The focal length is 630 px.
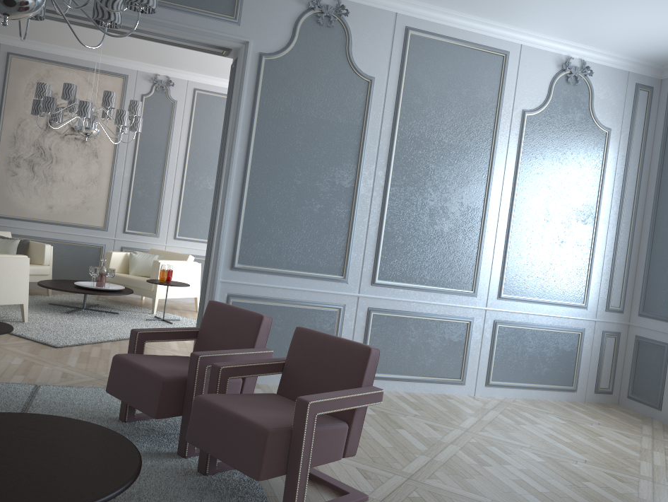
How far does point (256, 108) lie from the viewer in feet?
13.4

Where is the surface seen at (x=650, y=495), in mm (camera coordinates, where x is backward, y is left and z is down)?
(-3142, -1556, 1198)

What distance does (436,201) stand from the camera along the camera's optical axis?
14.9 ft

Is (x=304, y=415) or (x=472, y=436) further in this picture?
(x=472, y=436)

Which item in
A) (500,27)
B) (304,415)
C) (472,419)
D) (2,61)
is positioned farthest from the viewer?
(2,61)

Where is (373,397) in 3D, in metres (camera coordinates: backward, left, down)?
(-2.52, -0.16, 0.58)

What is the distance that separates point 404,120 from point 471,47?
0.76m

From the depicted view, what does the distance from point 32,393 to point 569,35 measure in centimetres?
428

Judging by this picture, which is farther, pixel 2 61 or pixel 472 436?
pixel 2 61

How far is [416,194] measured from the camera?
14.8 feet

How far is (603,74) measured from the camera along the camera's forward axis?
4922 millimetres

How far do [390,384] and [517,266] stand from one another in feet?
4.35

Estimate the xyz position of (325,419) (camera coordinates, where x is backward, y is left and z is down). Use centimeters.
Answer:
(-248, 4, 66)

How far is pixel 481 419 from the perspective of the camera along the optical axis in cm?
411

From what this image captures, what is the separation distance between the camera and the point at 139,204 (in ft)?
24.2

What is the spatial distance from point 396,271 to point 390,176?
2.23ft

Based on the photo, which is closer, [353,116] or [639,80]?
[353,116]

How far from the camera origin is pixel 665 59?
15.9 ft

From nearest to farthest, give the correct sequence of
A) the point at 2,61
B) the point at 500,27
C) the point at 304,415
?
the point at 304,415, the point at 500,27, the point at 2,61

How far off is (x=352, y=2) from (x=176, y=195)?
3.97m

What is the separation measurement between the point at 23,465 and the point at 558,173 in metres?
4.17

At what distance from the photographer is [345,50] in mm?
4267

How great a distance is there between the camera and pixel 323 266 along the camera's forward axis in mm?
4314
